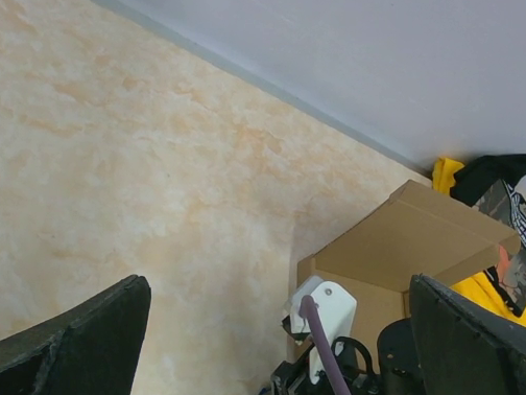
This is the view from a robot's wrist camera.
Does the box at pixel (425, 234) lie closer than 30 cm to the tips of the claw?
No
